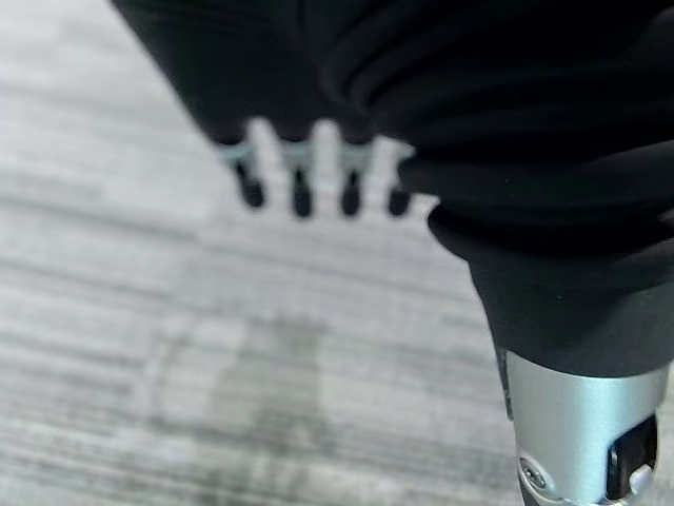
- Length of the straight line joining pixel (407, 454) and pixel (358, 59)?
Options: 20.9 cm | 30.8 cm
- 30.8 cm
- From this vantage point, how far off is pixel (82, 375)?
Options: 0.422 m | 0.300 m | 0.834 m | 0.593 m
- 0.300 m
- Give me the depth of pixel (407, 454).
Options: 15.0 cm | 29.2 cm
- 29.2 cm
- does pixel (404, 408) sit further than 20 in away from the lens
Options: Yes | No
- No
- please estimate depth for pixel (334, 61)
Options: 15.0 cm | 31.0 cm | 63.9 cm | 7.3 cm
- 7.3 cm
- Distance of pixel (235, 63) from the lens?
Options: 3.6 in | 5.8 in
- 3.6 in
